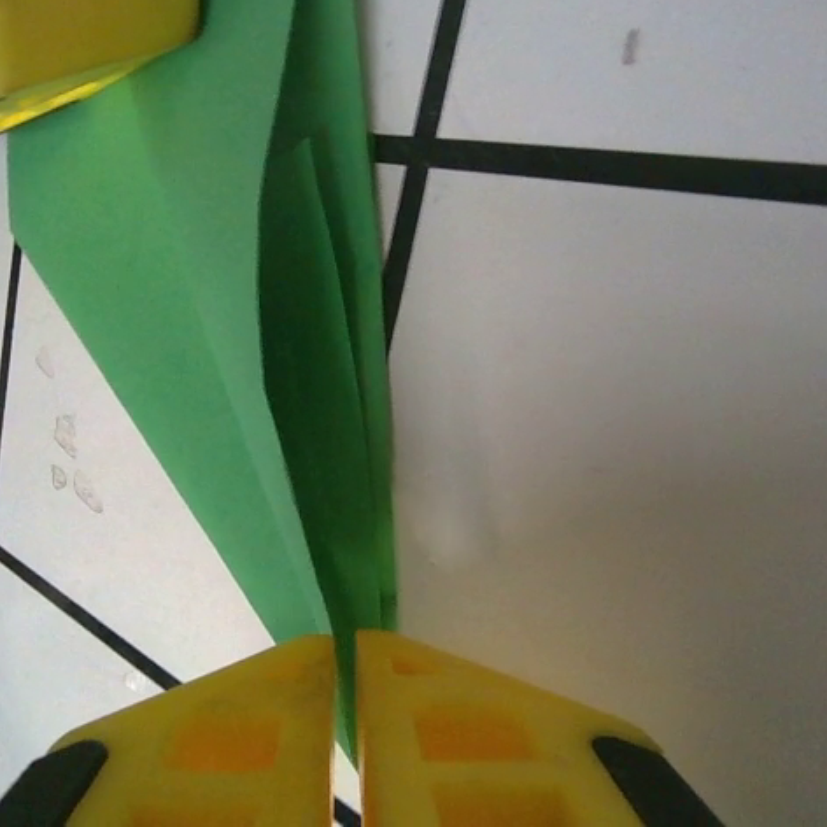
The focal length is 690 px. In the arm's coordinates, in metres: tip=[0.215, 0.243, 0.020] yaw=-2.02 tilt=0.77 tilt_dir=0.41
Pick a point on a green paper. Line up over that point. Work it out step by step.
Green paper: pixel (195, 212)
Going straight down, the gripper lands at: (389, 646)
Error right in the image ≈ -0.029 m
Error up in the image ≈ 0.068 m
Image right, in the arm's axes = (cos(yaw), sin(yaw)) = (cos(-2.02), sin(-2.02)) = (-0.434, -0.901)
Image up, in the arm's axes = (-sin(yaw), cos(yaw)) = (0.901, -0.434)
Move = error right * image right + error up * image up = -0.029 * (-0.434, -0.901) + 0.068 * (0.901, -0.434) = (0.074, -0.003) m
New position = tip + move = (0.215, 0.243) + (0.074, -0.003) = (0.289, 0.240) m
Length of the move = sqrt(0.074^2 + (-0.003)^2) = 0.074 m
Lined up before moving (within 0.02 m)? 0.074 >= 0.02, so no
